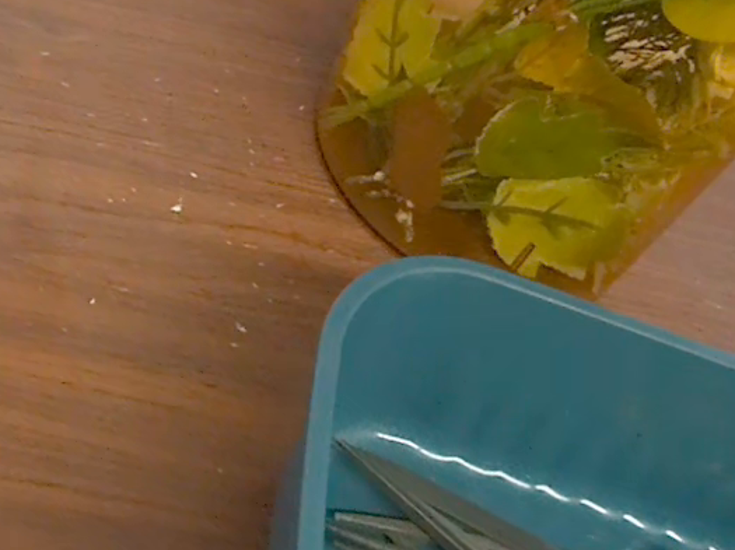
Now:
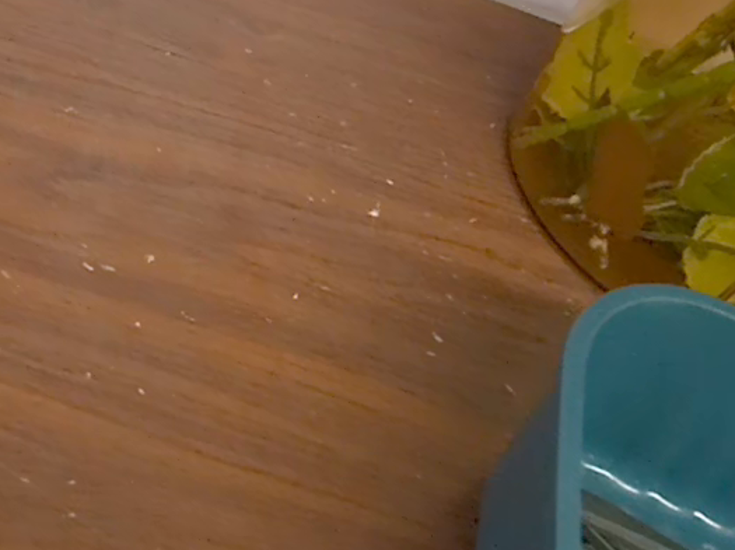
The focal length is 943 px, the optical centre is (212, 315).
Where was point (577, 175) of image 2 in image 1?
[382, 151]
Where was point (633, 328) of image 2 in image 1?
[394, 304]
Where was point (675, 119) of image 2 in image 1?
[470, 88]
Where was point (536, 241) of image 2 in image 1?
[345, 220]
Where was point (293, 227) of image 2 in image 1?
[93, 230]
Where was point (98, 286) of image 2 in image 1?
out of view
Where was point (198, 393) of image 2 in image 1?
out of view
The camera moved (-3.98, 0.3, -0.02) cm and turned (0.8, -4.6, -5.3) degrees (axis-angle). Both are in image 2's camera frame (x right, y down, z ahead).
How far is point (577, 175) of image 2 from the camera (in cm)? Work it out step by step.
In image 1: (382, 151)
Lens distortion: small, but non-square pixels can throw off triangulation
Depth ≈ 35.7 cm
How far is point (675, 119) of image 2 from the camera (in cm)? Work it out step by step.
In image 1: (470, 88)
Lens distortion: small, but non-square pixels can throw off triangulation
Depth ≈ 33.0 cm
